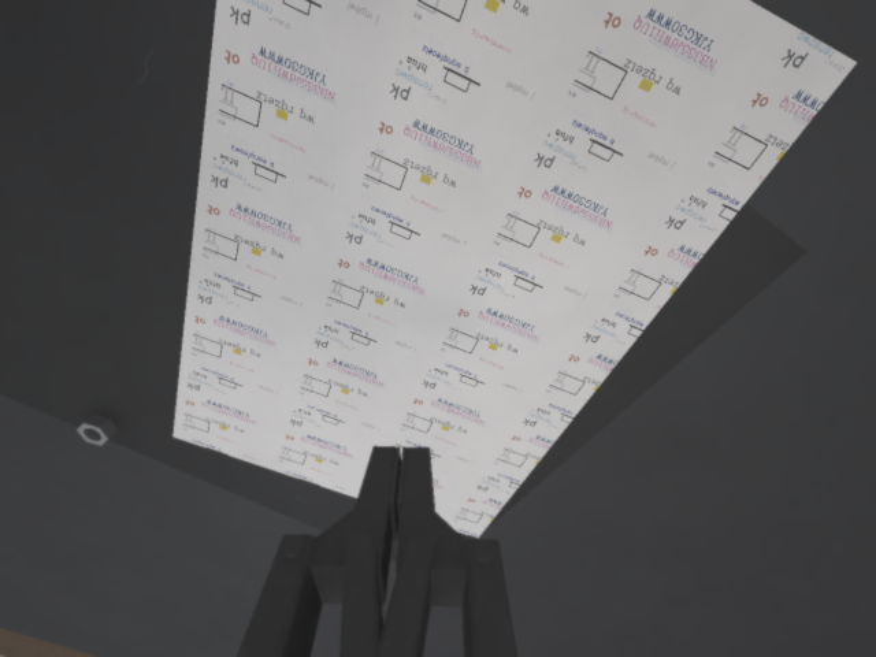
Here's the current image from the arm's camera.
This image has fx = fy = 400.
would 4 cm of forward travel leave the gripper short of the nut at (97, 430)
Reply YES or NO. YES
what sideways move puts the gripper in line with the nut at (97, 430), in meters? About 0.195 m to the left.
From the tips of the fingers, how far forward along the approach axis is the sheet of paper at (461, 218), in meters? 0.090 m along the approach axis.
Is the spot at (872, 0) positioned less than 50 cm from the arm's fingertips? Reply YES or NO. YES
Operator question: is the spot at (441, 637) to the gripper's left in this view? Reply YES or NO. NO
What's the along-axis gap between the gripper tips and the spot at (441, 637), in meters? Still 0.055 m.
